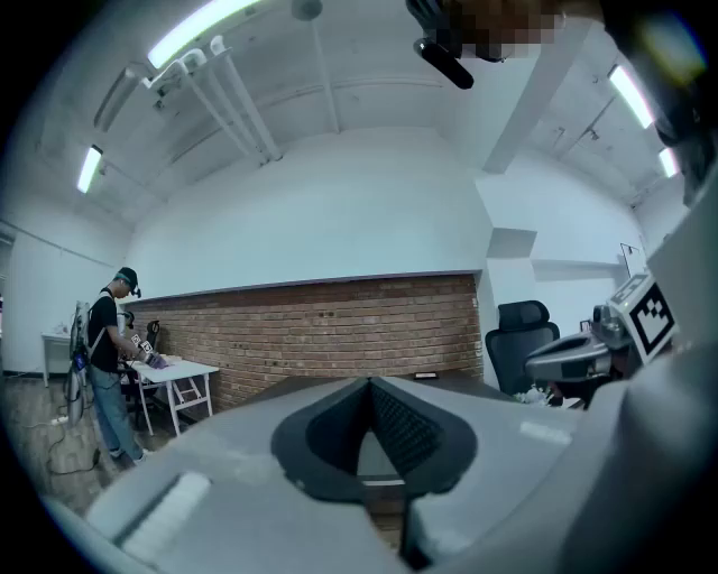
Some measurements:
(1) How far away does pixel (388, 241) sit from the point where this was shot (cm)? Digits only.
Solution: 108
(2) Are the camera and pixel (445, 145) separated by more than 210cm? Answer yes or no.
Solution: No
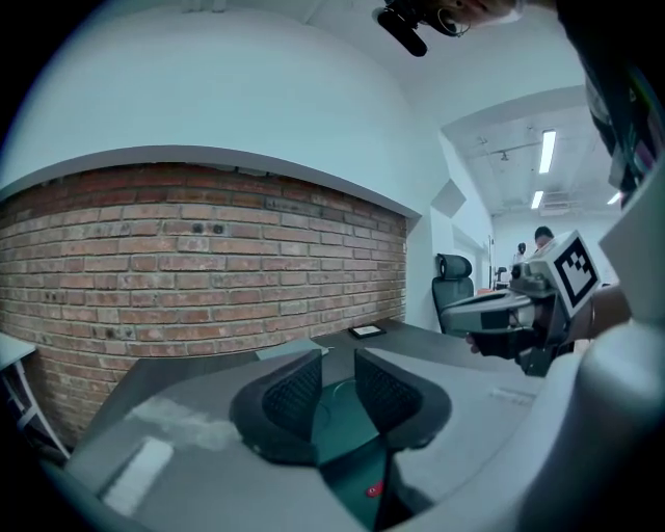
(3) How far away does pixel (207, 319) sit from the point where this was shot (cm)? Digits only.
Solution: 42
(4) Are the camera and pixel (447, 157) separated by more than 200cm? Answer yes or no.
Solution: No
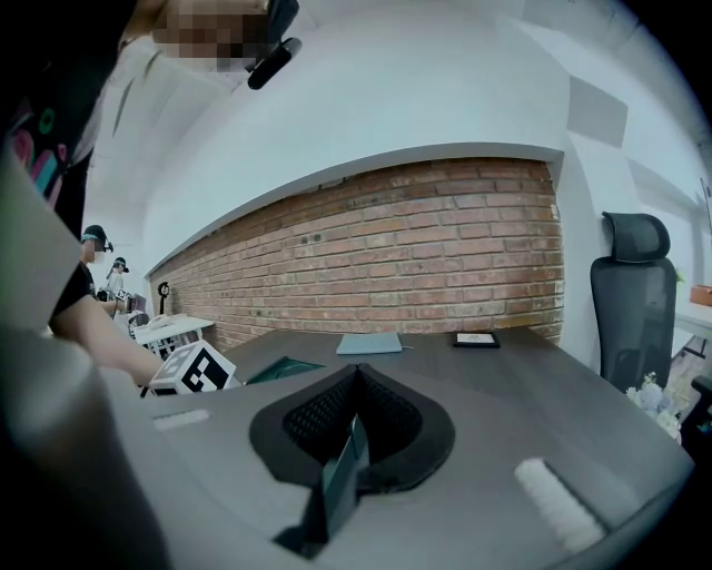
(5) How far away does pixel (324, 216) sit from the point where this was shot (cm)? Digits only.
Solution: 71
(6) Are the camera and pixel (241, 274) separated by more than 70cm? Answer yes or no.
Solution: Yes
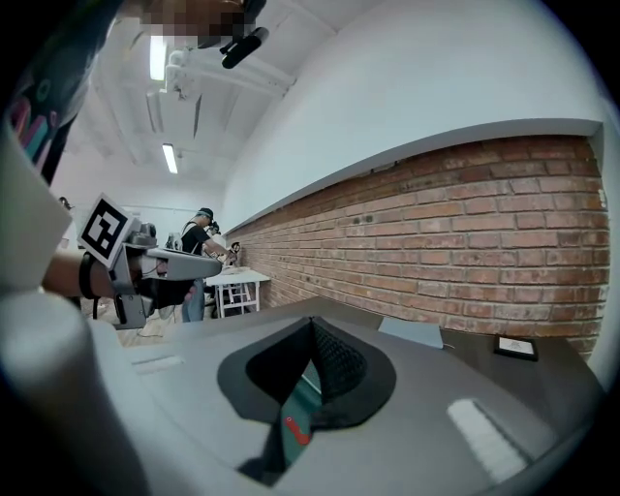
(7) How far away does pixel (321, 276) sit from the point where this was shot (cm)? Digits only.
Solution: 89
(8) Are the camera and pixel (305, 170) separated by more than 60cm? Answer yes or no.
Solution: Yes
